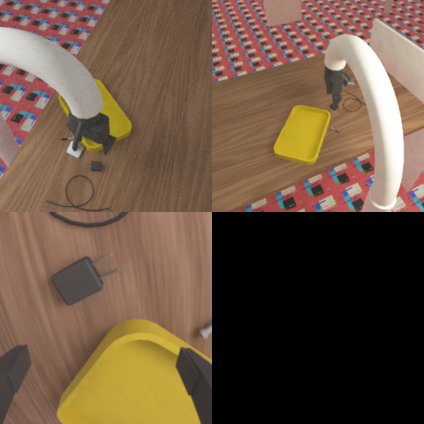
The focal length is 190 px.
From the camera's viewpoint, the farther of the charger near [79, 279] and the tray near [133, 380] is the tray.
Between pixel [88, 379] and pixel [162, 410], the one that lies farther from the camera is pixel [162, 410].
The distance between the lens and pixel [76, 322] is 17.3 cm.
Given pixel [120, 215] and pixel [134, 298], the farther one from the lens is pixel [134, 298].
The distance of the tray near [133, 380] from the charger near [79, 279] is about 12.7 cm.
The scene depth at pixel [72, 267] is 13.3 cm.
The scene depth at pixel [143, 239] is 13.8 cm.
Pixel [162, 410] and pixel [143, 239] sit about 21.0 cm from each other.
